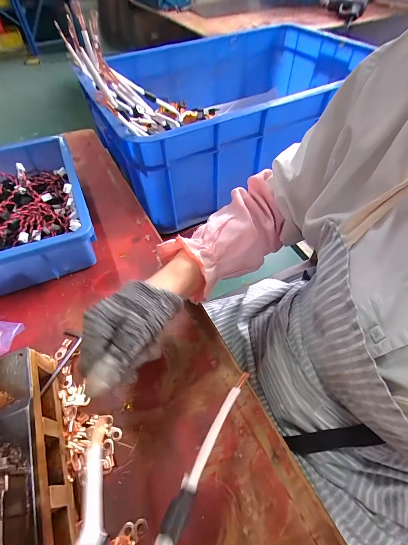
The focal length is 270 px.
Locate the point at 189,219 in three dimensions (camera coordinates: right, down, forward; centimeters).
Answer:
(-2.9, -10.4, 53.3)

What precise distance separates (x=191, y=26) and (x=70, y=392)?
58.54 inches

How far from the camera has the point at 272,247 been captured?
36.9 centimetres

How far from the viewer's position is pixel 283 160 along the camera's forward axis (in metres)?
0.313

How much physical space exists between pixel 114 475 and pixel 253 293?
35.5 centimetres

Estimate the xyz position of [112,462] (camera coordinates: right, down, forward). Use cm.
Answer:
(-8.8, 18.1, 26.1)

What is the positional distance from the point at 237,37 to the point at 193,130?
43.7 cm

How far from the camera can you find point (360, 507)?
316 millimetres

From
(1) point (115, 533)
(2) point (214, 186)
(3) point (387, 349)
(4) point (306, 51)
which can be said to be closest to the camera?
(3) point (387, 349)

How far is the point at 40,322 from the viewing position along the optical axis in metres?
0.359

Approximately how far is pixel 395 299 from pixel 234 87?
27.79 inches

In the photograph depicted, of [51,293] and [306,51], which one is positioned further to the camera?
[306,51]

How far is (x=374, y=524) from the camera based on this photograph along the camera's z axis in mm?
307

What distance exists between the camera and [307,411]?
0.355 meters

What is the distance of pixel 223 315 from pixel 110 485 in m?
0.319

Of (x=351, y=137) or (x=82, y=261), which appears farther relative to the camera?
(x=82, y=261)

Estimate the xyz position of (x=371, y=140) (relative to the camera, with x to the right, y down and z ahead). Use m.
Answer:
(0.127, -0.100, 0.208)

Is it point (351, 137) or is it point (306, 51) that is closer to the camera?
point (351, 137)

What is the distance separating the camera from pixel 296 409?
36.3cm

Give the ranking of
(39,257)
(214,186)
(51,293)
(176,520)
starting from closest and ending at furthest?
(176,520) → (39,257) → (51,293) → (214,186)

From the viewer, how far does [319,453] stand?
344 millimetres

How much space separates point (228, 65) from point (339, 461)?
31.90 inches

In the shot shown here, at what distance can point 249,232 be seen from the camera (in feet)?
1.020
